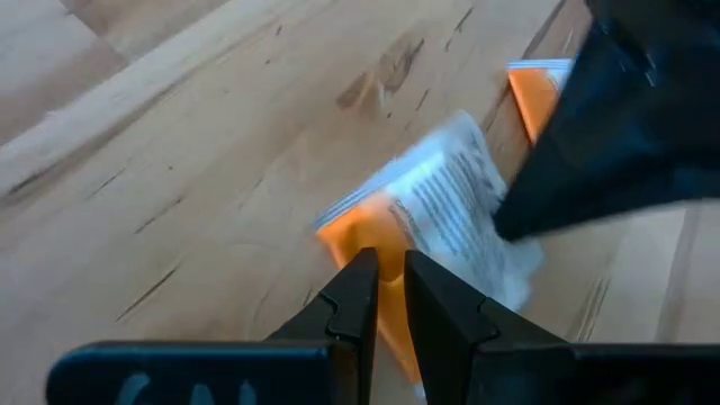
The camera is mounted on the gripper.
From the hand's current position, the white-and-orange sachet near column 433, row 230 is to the right.
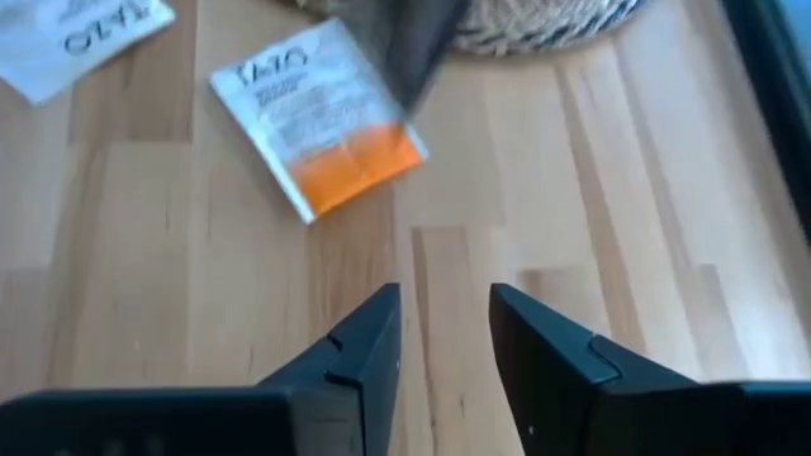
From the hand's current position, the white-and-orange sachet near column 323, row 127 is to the left.
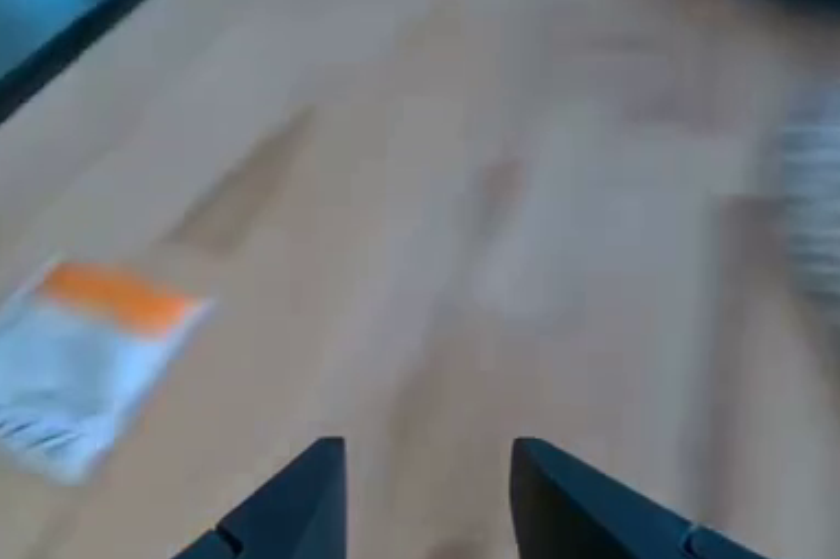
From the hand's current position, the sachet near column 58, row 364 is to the left.
